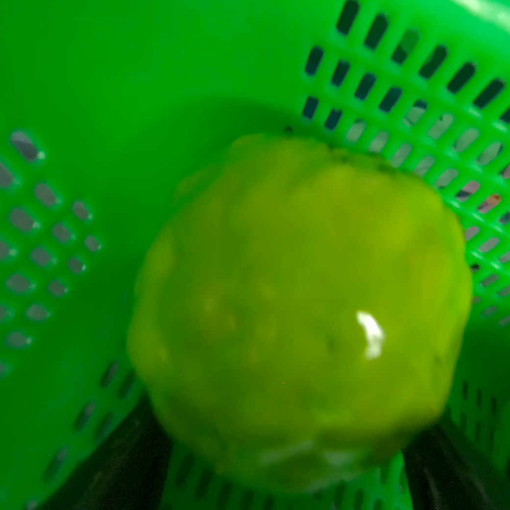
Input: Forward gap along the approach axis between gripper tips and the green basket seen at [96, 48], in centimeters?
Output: Roughly 2.4 cm.
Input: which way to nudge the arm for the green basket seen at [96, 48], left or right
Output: My answer: left.
